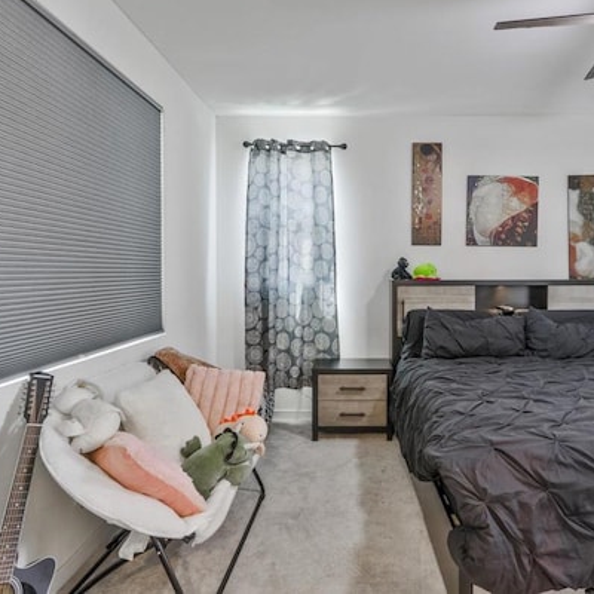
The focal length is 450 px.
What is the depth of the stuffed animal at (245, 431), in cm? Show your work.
Opposite edges: (216, 428), (265, 449)
Physical size: about 26.5 cm
Size in the image = sqrt((265 - 216)^2 + (449 - 428)^2) = 53 px
Depth = focal length * physical size / size in the image = 450 * 26.5 / 53 = 225.0 cm
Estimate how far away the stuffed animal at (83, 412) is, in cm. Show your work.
Opposite edges: (61, 390), (110, 440)
Physical size: about 25.1 cm
Size in the image = sqrt((110 - 61)^2 + (440 - 390)^2) = 70 px
Depth = focal length * physical size / size in the image = 450 * 25.1 / 70 = 161.4 cm
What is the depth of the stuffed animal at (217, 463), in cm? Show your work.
Opposite edges: (185, 472), (247, 444)
Physical size: about 29.4 cm
Size in the image = sqrt((247 - 185)^2 + (472 - 444)^2) = 68 px
Depth = focal length * physical size / size in the image = 450 * 29.4 / 68 = 194.6 cm
